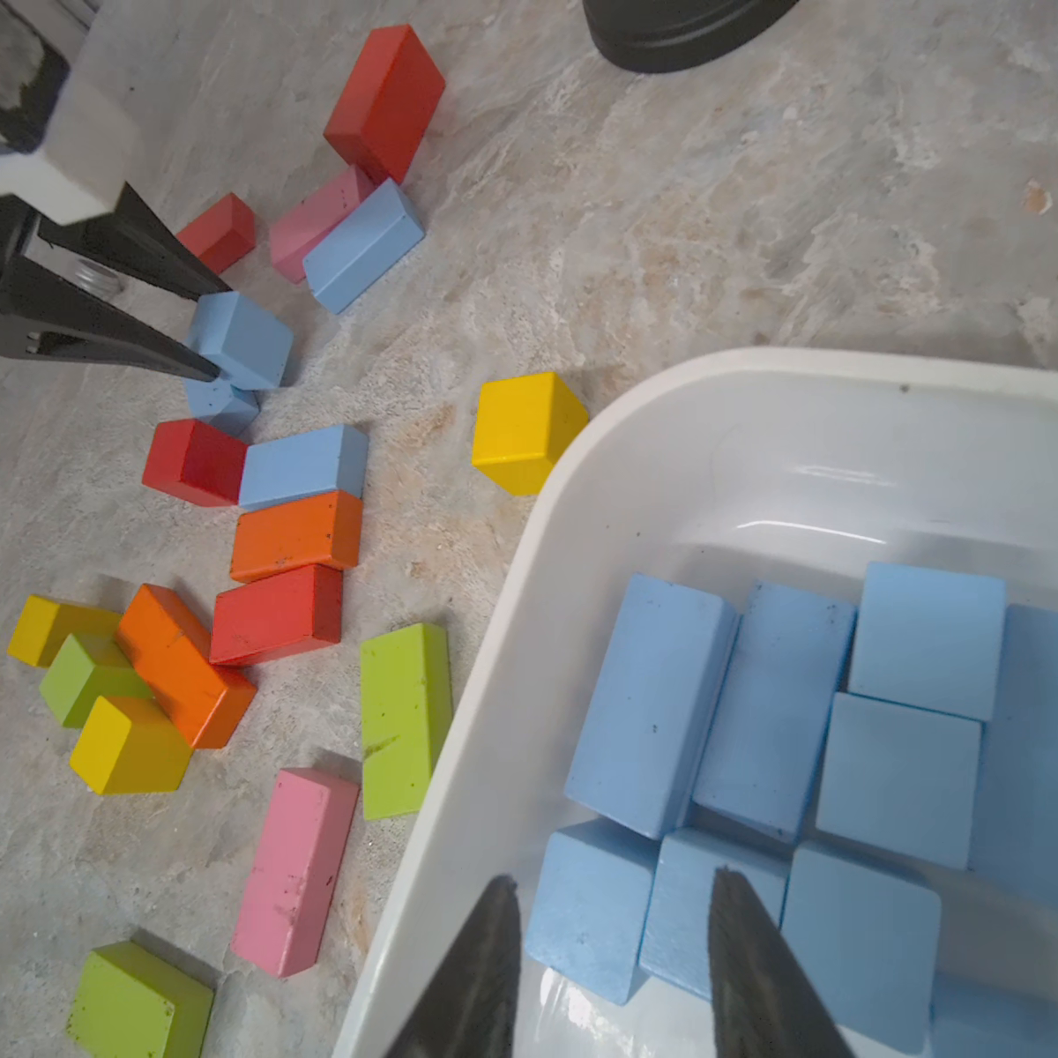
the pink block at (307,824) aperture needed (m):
0.03
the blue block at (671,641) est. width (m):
0.03
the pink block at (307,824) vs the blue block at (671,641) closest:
blue block
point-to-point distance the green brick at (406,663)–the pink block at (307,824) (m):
0.07
